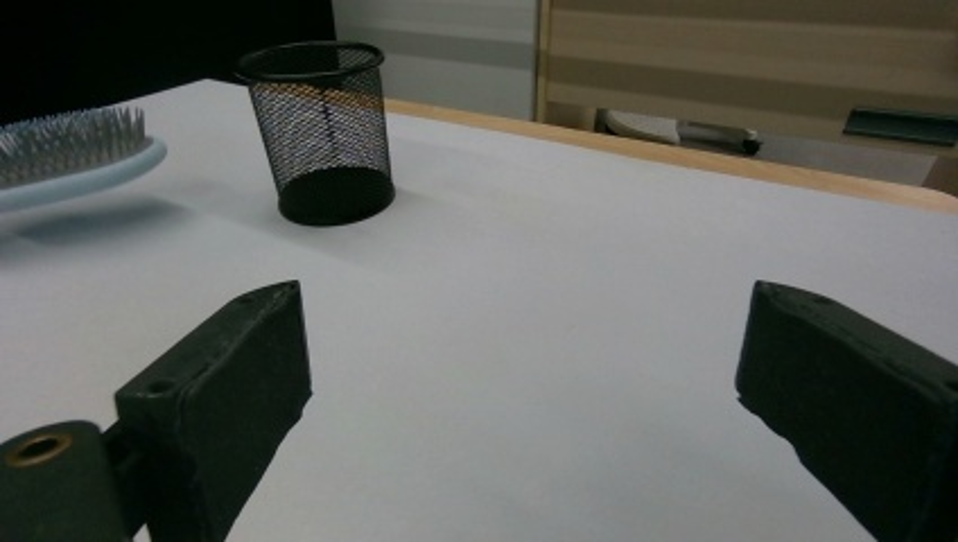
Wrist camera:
Prompt: How long is the cup, measured along its longest visible side?
1: 14mm
2: 29mm
3: 61mm
4: 125mm
Response: 4

Prompt: Could you tell me whether the cup would fit into a gap 150mm wide?
1: No
2: Yes
Response: 2

Prompt: How far does the cup lie from the point of view of this shot?
1: 172mm
2: 270mm
3: 425mm
Response: 2

